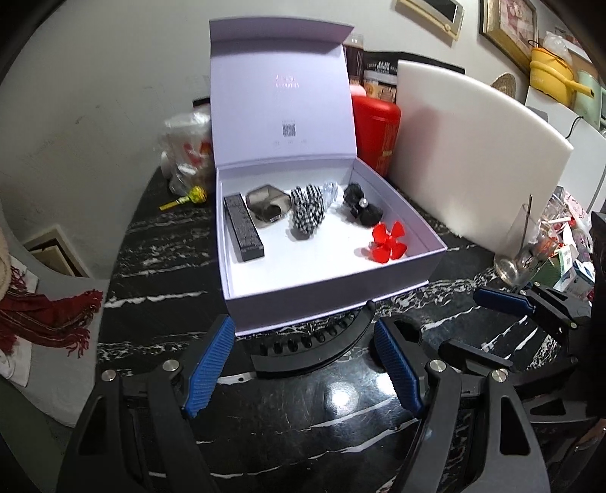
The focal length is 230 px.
Query: For my depth test, please say which of the point at (326, 213) and the point at (300, 335) is the farther object. Answer in a sentence.
Result: From the camera's viewpoint, the farther of the point at (326, 213) and the point at (300, 335) is the point at (326, 213).
Query: Depth estimate for the point at (121, 308), please. Answer in a sentence.
Result: Measured from the camera, the point at (121, 308) is 19.9 cm away.
Query: Which is at less depth: the point at (402, 398) or the point at (236, 418)? Answer in a sentence.
Result: Between the point at (402, 398) and the point at (236, 418), the one that comes first in depth is the point at (402, 398).
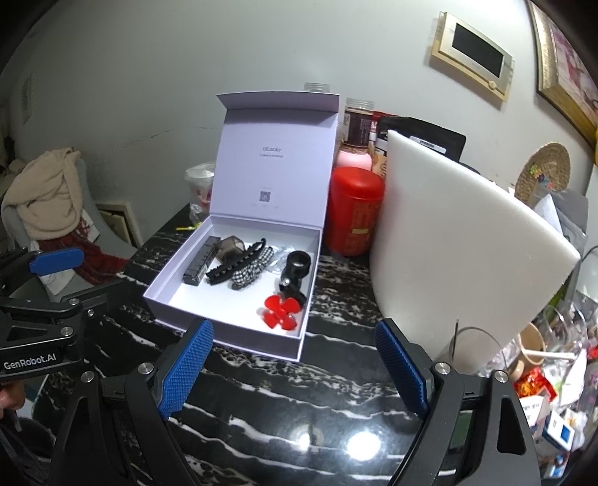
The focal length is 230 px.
Query: For my depth test, please say which of the point at (466, 183) and the point at (409, 89) is the farther object. Answer in a sentence.
Result: From the camera's viewpoint, the farther of the point at (466, 183) and the point at (409, 89) is the point at (409, 89).
Query: Depth estimate for the point at (118, 149), please. Answer in a sentence.
Result: Measured from the camera, the point at (118, 149) is 62.8 cm away.
Query: Which is at less depth: the point at (166, 142) or the point at (243, 130)? Answer in a sentence.
Result: Between the point at (166, 142) and the point at (243, 130), the one that comes first in depth is the point at (243, 130).
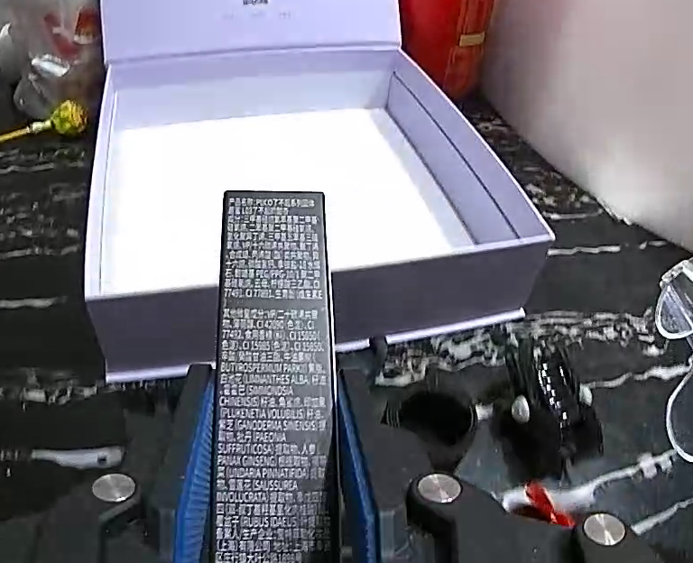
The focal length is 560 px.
Query: For my depth test, please say which of the point at (398, 318) and the point at (328, 416) is the farther object. Answer in a sentence.
Result: From the camera's viewpoint, the farther of the point at (398, 318) and the point at (328, 416) is the point at (398, 318).
Query: Depth estimate for the point at (161, 463), please. Answer in a sentence.
Result: Measured from the camera, the point at (161, 463) is 8.6 cm away.
Query: Which is at less depth: the point at (679, 39) or the point at (466, 467)? Answer in a sentence.
Result: Between the point at (679, 39) and the point at (466, 467), the one that comes first in depth is the point at (466, 467).
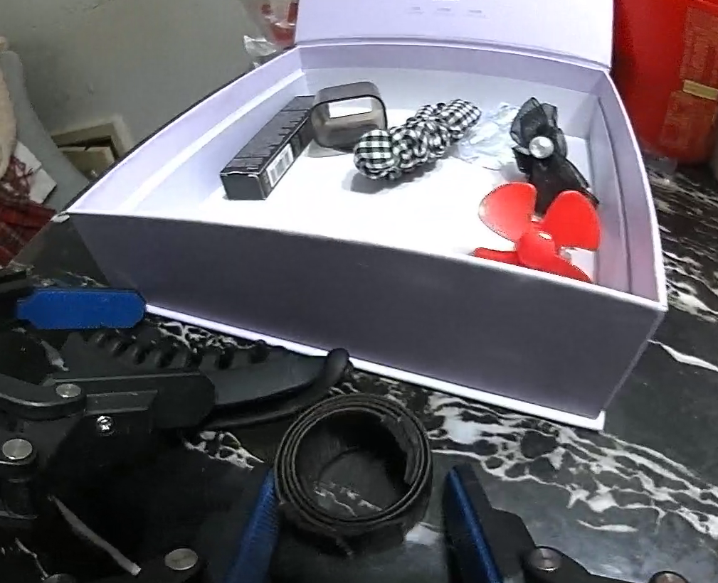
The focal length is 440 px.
Query: For my depth test, please say which of the point at (571, 328) and the point at (602, 52) is the farther object. Answer in a sentence.
Result: From the camera's viewpoint, the farther of the point at (571, 328) and the point at (602, 52) is the point at (602, 52).
Query: Depth estimate for the point at (615, 316), please. Answer in a sentence.
Result: Measured from the camera, the point at (615, 316) is 9.4 cm away.
Query: Which is at less depth: the point at (205, 396) or the point at (325, 345)? Answer in a sentence.
Result: Between the point at (205, 396) and the point at (325, 345), the one that comes first in depth is the point at (205, 396).
